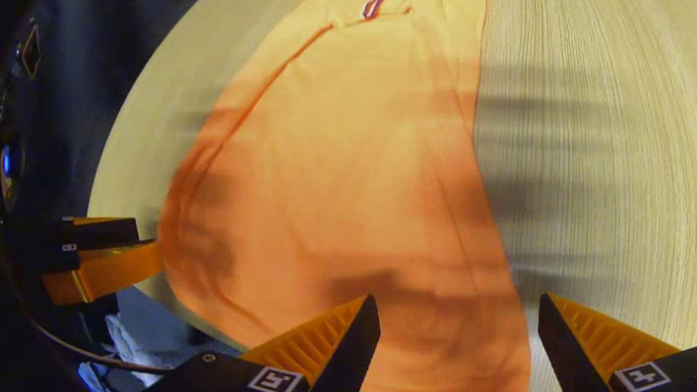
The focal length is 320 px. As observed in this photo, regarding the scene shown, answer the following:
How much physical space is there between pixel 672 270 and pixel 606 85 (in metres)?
0.166

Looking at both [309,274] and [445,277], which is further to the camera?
[309,274]

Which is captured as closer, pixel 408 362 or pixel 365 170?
pixel 408 362

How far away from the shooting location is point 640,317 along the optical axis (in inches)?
4.65

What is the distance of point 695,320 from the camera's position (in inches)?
3.74

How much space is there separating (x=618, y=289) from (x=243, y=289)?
257 millimetres

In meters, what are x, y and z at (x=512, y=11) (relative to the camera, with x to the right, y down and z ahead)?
(0.139, -0.198, 0.220)

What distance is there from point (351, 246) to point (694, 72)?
34.2cm

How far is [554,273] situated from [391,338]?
10.8cm

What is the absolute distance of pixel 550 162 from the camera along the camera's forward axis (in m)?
0.171

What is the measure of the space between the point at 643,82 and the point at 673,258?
16.3cm

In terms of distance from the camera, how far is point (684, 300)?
10.4cm

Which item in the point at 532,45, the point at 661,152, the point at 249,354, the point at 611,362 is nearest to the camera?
the point at 611,362

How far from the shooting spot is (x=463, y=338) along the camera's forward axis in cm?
16.0

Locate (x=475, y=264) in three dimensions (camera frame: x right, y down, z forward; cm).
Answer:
(7.2, 4.7, 17.1)

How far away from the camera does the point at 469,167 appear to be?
0.191m

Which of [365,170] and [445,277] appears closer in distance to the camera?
[445,277]

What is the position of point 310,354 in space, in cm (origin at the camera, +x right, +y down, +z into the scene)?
(-1.9, 6.6, 10.5)

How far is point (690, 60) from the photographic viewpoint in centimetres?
13.1

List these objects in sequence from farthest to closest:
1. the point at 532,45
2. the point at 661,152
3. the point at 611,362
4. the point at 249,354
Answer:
the point at 532,45
the point at 661,152
the point at 249,354
the point at 611,362

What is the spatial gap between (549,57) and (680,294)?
230mm

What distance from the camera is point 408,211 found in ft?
0.647

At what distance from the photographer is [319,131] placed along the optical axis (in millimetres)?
239
